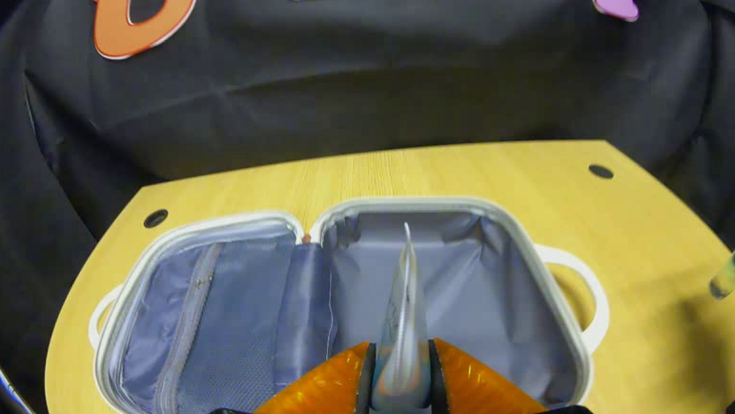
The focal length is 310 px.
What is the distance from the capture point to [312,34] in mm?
397

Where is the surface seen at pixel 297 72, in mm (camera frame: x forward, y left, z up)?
(436, 118, 244)

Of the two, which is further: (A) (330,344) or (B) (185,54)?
(B) (185,54)

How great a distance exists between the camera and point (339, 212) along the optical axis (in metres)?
0.317

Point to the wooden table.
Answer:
(655,347)

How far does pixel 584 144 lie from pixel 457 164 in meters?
0.336

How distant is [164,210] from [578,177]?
29.65 inches

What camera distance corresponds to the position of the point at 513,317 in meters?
0.235

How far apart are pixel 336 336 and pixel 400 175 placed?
0.317m

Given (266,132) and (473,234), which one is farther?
(266,132)

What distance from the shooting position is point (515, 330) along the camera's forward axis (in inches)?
8.82

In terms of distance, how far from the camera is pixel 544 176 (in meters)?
0.457

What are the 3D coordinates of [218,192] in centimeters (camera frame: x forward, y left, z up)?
(49.5, 26.7, 3.1)

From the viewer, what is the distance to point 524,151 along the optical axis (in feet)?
1.715

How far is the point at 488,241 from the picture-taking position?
308mm

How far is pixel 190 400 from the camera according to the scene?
0.177m

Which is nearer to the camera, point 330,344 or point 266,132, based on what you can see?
point 330,344

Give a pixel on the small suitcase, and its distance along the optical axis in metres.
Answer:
(560,319), 0.184 metres

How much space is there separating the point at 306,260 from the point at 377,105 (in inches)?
13.41
